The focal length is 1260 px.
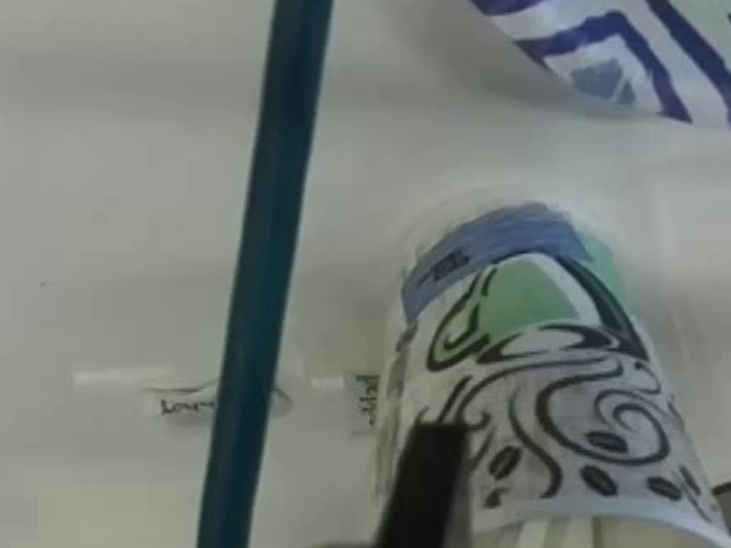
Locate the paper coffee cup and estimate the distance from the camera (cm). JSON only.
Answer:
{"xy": [576, 403], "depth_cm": 24.6}

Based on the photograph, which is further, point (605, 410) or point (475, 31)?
point (475, 31)

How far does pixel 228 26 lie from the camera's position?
28.6 cm

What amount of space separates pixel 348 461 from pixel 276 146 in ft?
0.680

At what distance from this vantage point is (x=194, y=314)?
13.52 inches

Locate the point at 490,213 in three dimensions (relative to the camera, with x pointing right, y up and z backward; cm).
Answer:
(3.1, 1.5, -30.9)

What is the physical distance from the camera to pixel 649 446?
24.1cm

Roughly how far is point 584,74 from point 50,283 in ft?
0.510

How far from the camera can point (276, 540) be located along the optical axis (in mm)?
412

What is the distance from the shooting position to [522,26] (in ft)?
0.804

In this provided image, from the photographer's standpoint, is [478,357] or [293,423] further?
[293,423]

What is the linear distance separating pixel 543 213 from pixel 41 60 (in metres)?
0.119

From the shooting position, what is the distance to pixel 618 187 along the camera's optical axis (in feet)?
1.027

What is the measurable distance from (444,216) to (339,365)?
0.213 feet

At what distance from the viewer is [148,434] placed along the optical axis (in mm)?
376

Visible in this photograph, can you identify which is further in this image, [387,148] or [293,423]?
[293,423]

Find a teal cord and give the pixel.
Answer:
(293, 62)

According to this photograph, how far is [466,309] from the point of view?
27.8 cm

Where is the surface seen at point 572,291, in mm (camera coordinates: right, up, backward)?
(47, -4, -281)
